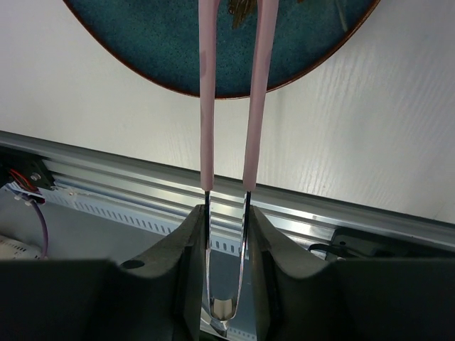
Give the lateral move that would center the gripper on the teal plate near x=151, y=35. Use cm.
Answer: 5.4 left
how far till the fingertips are even with the teal plate
Use cm.
Answer: 12.0
